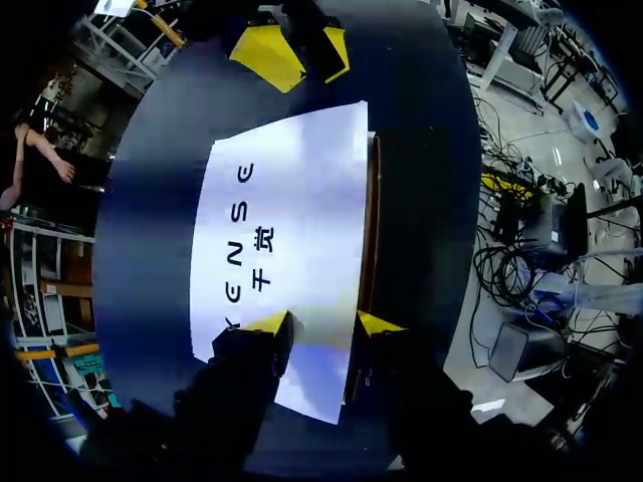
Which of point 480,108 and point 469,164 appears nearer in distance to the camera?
point 469,164

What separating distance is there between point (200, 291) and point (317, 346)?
0.323 ft

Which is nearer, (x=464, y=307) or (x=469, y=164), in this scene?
(x=469, y=164)

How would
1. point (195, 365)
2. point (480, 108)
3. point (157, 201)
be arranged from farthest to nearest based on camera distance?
1. point (480, 108)
2. point (157, 201)
3. point (195, 365)

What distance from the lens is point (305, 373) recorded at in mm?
101

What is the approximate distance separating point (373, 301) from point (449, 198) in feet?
0.359

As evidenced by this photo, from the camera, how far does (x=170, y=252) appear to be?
20.7 centimetres

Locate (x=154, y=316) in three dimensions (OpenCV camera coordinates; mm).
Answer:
(-230, 111, 205)

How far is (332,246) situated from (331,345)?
51mm

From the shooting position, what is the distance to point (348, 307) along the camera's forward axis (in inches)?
3.81

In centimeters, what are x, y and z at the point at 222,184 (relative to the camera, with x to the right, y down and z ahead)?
(-7.3, -3.7, 13.9)

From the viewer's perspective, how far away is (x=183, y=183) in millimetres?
214

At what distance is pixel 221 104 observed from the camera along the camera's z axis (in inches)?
8.64

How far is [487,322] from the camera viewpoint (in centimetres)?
66.1

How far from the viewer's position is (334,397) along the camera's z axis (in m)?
0.095

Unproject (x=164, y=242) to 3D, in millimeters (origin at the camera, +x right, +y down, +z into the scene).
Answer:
(-198, 8, 211)

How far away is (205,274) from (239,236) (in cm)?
4.4

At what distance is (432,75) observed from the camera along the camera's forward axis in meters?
0.171

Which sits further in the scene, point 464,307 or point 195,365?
point 464,307

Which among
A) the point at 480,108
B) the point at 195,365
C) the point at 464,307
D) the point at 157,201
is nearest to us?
the point at 195,365

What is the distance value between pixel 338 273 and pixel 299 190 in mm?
49

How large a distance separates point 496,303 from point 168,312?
107.1 centimetres

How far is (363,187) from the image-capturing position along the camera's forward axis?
0.102 meters
